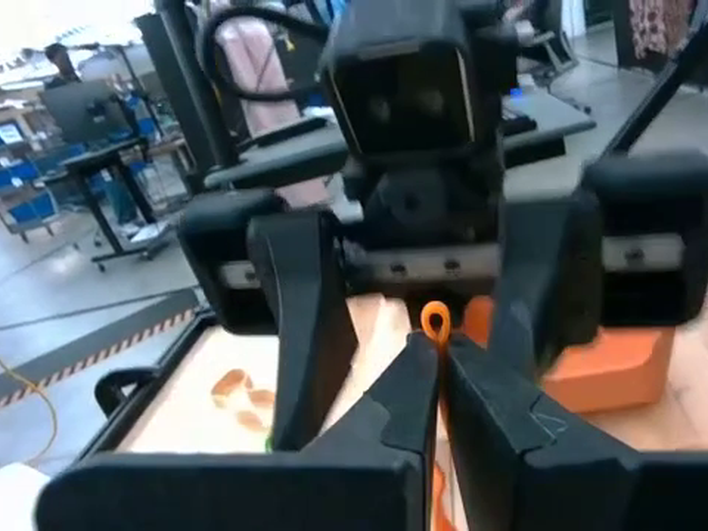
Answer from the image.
> How far from the camera would you say the point at x=692, y=226 is? Answer in a sentence.
The distance between the camera and the point at x=692, y=226 comes out to 0.14 m.
> Would you say the point at x=148, y=289 or the point at x=40, y=167 is farther from the camera? Answer in a sentence.
Looking at the point at x=148, y=289 and the point at x=40, y=167, the one further back is the point at x=40, y=167.
> Please identify which of the point at x=483, y=70 and the point at x=325, y=140 is nearest the camera. Answer in a sentence.
Between the point at x=325, y=140 and the point at x=483, y=70, the nearer to the camera turns out to be the point at x=483, y=70.
> Camera distance of the point at x=114, y=211? Answer in a sentence.
From where the picture was taken, the point at x=114, y=211 is about 4.40 m away.
> Less than 1.6 m between the lens and the point at x=108, y=130? Return a boolean.
false
> Not the pixel distance, the real one: how far is the point at x=40, y=167 from the point at x=692, y=226? Answer in a sentence.
The segment joining the point at x=40, y=167 and the point at x=692, y=226 has a length of 5.74 m.
